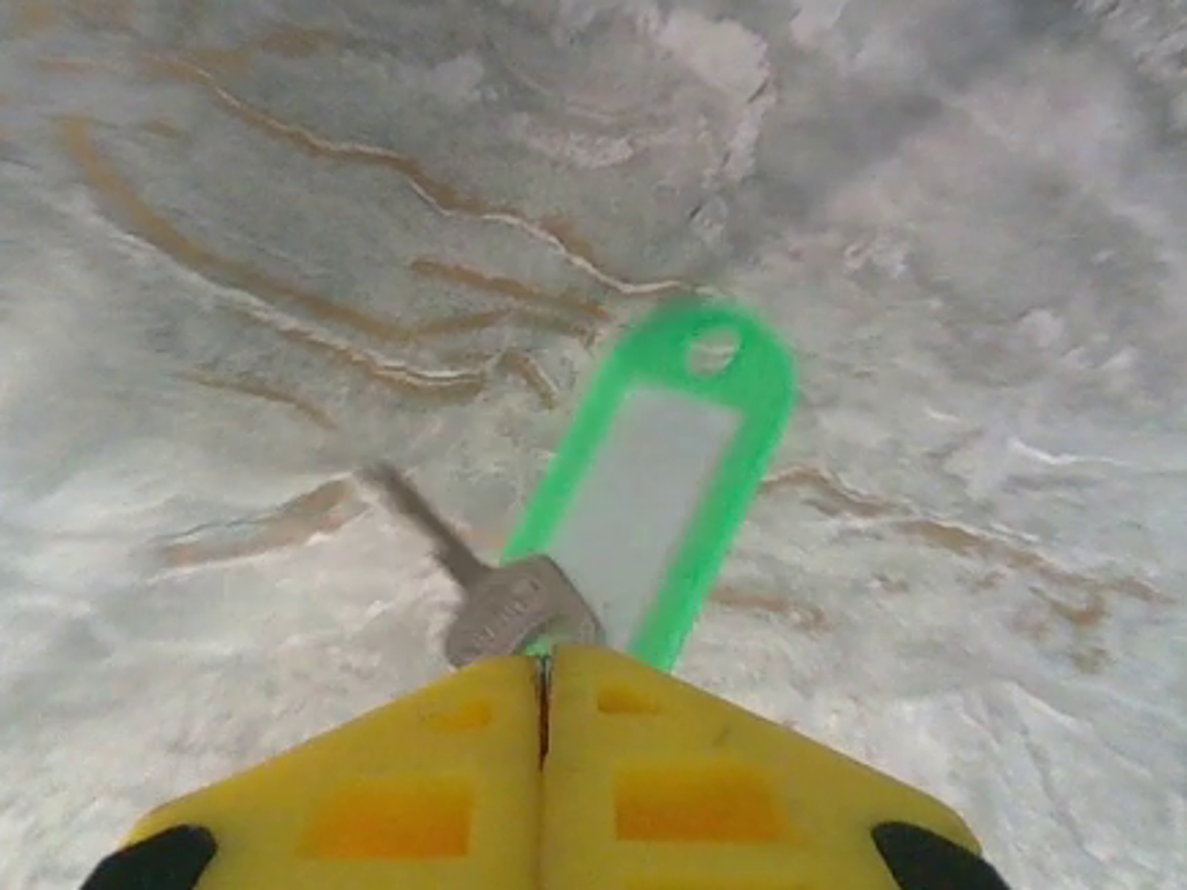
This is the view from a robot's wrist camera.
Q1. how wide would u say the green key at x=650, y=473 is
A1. ~2.4 cm

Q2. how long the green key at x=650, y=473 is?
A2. ~3.8 cm

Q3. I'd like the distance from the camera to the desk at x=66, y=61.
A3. ~10.9 cm

